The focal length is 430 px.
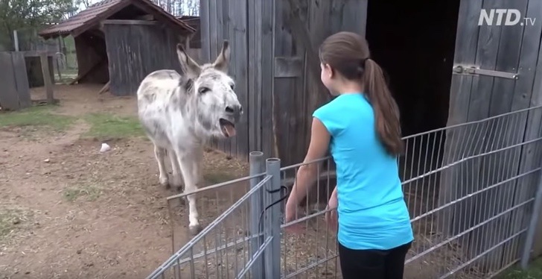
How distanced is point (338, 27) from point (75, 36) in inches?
417

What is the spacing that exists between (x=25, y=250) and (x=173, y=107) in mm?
1869

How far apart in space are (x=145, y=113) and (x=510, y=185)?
12.6 feet

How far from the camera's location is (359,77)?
1.84 meters

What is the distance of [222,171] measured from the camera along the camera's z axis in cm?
593

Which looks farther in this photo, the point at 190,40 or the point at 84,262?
the point at 190,40

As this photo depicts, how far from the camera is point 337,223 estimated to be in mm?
2318

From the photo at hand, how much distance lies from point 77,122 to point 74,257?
5624mm

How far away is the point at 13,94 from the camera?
388 inches

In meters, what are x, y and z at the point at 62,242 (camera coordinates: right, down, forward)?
(-1.93, 0.95, 3.96)

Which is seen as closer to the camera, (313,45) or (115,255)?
(115,255)

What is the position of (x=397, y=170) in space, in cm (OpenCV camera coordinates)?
(58, 14, 198)

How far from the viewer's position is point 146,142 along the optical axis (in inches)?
283

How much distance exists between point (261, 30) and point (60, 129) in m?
4.88

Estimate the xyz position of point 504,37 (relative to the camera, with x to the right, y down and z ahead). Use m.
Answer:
(1.87, -0.82, 3.43)

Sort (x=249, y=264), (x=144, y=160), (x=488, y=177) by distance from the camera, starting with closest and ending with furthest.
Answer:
1. (x=249, y=264)
2. (x=488, y=177)
3. (x=144, y=160)

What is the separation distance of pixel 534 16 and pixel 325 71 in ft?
7.48

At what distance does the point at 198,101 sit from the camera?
393 cm

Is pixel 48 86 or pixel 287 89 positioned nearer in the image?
pixel 287 89

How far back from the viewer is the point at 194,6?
27.7 metres

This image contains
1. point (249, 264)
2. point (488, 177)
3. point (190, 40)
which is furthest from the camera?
point (190, 40)

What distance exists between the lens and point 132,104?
1087cm

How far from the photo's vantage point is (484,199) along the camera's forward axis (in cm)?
346
